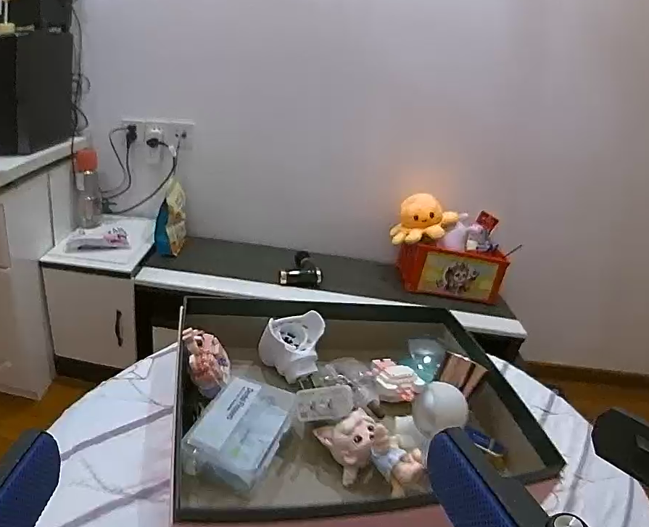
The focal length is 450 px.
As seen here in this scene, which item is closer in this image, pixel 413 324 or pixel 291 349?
pixel 291 349

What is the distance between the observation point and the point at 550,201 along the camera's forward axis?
1.500 metres

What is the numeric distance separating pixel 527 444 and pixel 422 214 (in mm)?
1052

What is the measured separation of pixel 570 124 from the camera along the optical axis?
1394mm

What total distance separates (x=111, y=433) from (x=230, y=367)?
0.429 ft

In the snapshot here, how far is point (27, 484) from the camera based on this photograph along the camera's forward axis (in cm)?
7.4

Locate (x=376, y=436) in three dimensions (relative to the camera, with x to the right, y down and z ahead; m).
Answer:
(0.040, 0.120, 0.298)

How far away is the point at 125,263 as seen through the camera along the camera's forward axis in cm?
113.9

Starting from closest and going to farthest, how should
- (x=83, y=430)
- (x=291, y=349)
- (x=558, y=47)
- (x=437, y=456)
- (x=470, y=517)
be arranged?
(x=470, y=517)
(x=437, y=456)
(x=83, y=430)
(x=291, y=349)
(x=558, y=47)

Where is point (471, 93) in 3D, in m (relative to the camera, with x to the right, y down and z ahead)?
(0.502, -0.557, 1.352)

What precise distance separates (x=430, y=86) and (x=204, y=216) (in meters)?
0.866

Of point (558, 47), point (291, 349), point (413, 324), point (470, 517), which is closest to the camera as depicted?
point (470, 517)

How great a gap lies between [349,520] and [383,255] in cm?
134.7

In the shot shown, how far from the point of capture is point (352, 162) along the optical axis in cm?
142.3

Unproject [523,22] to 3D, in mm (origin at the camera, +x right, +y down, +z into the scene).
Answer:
(711, -813, 1255)

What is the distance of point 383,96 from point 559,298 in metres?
1.051

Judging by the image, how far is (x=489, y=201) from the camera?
1.495m

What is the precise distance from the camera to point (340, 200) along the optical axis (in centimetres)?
146.7

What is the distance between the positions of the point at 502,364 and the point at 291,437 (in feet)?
0.951

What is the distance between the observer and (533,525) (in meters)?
0.070

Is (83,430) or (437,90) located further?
(437,90)

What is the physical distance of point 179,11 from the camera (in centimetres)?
119.4
